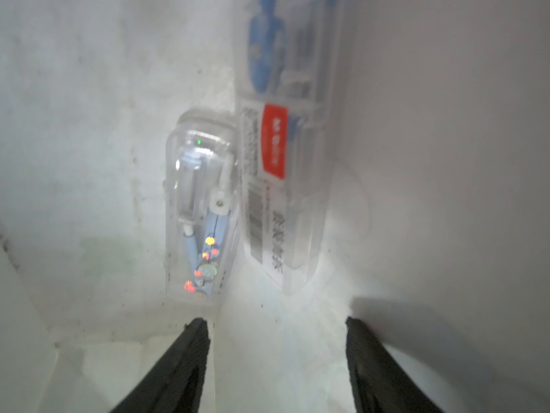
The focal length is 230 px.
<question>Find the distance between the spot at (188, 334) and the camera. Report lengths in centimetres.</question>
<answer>8.4 centimetres</answer>
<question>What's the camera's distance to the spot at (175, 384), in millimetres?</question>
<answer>69 millimetres</answer>
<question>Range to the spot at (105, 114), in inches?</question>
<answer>4.1 inches</answer>
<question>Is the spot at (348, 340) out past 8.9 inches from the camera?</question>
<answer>no</answer>
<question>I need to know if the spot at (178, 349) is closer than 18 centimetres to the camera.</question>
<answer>yes</answer>
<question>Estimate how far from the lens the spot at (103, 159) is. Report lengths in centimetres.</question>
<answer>11.7 centimetres</answer>
